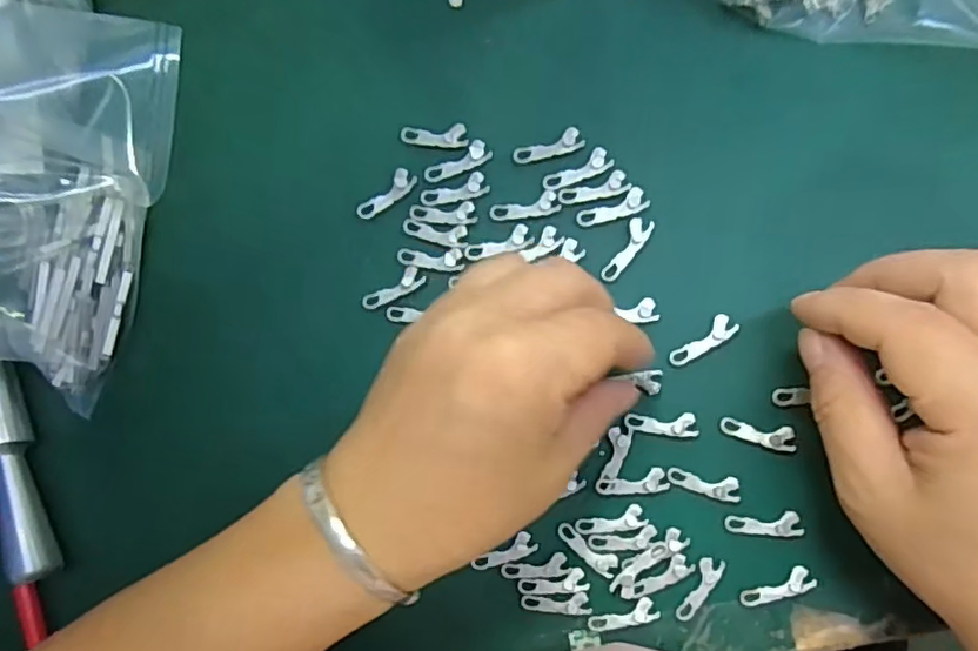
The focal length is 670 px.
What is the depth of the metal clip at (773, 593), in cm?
26.5
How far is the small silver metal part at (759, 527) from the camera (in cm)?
26.4
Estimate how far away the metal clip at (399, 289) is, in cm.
28.3
